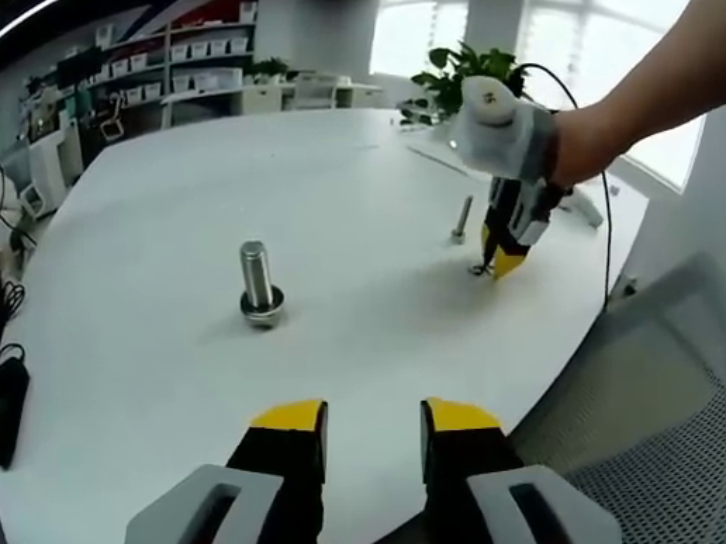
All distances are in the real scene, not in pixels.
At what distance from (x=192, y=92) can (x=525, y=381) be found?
11.310ft

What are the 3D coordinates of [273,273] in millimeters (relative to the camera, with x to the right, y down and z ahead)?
(-87, 1, 281)

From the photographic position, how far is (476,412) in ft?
0.304

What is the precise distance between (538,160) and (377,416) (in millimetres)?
224

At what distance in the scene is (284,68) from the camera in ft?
8.992

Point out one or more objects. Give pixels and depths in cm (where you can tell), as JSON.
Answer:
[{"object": "white table", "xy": [183, 392], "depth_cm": 17.0}, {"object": "mesh chair", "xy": [661, 406]}, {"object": "bolt", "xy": [463, 217], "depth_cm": 34.3}, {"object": "threaded stud", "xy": [259, 280], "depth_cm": 20.6}]

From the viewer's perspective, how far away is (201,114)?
396.4 cm

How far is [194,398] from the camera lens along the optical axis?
0.556ft

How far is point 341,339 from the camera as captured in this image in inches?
8.99

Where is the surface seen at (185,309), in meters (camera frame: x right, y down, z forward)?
(-0.158, 0.034, 0.230)

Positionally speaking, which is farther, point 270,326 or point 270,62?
point 270,62

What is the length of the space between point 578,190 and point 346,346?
24.25 inches

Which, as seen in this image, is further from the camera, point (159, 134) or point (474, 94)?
point (159, 134)

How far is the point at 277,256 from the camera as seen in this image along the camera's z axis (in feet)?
0.988

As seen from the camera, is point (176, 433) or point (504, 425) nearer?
point (176, 433)

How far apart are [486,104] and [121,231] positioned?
1.468ft

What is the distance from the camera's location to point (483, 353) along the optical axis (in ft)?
0.745

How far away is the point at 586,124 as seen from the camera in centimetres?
16.6
